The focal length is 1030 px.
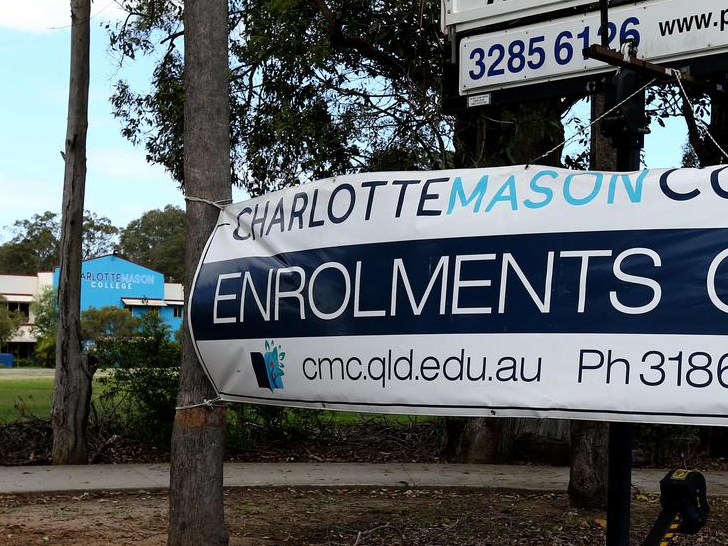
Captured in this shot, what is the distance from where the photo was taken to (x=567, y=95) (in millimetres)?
6204

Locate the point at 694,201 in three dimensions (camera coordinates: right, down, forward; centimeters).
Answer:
(149, -32, 459)

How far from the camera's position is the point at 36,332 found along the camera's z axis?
69.6 m

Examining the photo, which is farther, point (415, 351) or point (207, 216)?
point (207, 216)

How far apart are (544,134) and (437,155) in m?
1.66

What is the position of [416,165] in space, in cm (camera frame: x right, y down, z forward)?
(63, -129, 1241)

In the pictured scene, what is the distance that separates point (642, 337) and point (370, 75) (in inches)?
359

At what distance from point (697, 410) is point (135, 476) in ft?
25.6

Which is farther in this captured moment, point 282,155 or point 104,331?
point 104,331

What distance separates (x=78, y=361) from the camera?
12.5m

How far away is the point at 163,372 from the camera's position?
13383 millimetres

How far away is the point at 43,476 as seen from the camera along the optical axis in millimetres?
10940

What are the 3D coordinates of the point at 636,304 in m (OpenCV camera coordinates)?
(1.24, 0.14, 4.61)

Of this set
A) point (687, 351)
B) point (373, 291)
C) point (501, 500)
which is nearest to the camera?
point (687, 351)

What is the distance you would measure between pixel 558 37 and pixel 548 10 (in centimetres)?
18

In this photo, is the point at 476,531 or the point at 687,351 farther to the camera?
the point at 476,531

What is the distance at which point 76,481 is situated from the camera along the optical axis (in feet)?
34.8

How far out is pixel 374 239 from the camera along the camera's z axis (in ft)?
18.2

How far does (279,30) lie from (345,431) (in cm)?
608

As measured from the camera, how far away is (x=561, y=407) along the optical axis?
476cm

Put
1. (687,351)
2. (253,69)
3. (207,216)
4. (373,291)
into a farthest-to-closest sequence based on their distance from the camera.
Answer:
(253,69) > (207,216) > (373,291) > (687,351)

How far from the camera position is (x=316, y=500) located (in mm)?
9418

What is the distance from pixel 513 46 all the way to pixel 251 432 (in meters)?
8.74
